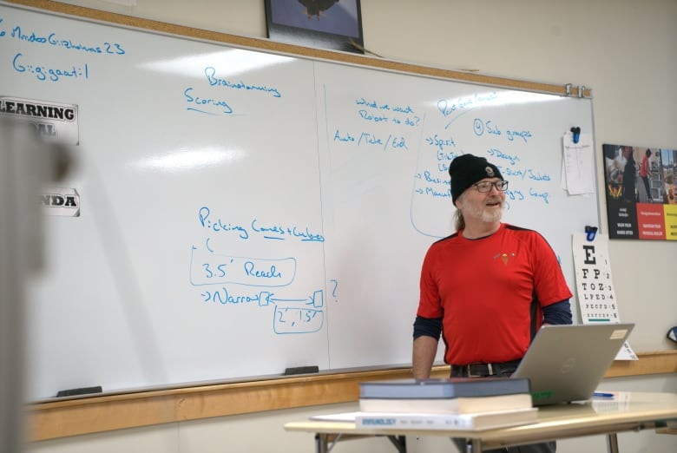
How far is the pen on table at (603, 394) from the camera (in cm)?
207.7
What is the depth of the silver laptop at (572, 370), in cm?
173.2
